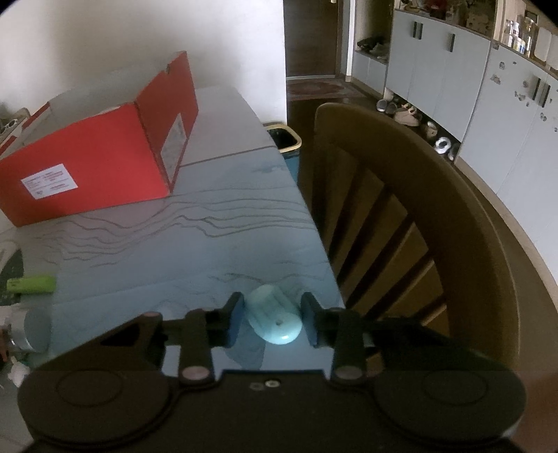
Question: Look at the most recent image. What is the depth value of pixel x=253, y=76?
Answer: approximately 102.3 cm

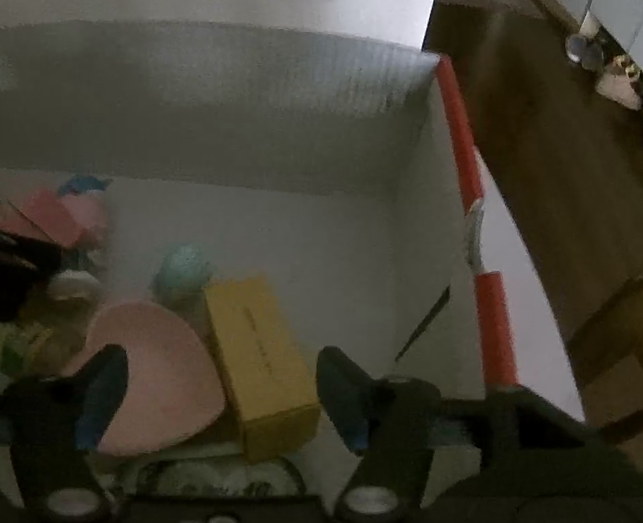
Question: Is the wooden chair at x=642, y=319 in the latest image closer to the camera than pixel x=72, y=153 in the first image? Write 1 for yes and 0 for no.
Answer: 0

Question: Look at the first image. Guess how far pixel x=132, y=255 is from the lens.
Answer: approximately 20.3 cm

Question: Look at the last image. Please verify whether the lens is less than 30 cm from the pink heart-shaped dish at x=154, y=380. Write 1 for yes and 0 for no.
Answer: 1

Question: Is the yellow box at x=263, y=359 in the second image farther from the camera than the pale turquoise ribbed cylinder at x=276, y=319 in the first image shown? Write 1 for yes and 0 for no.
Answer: 1

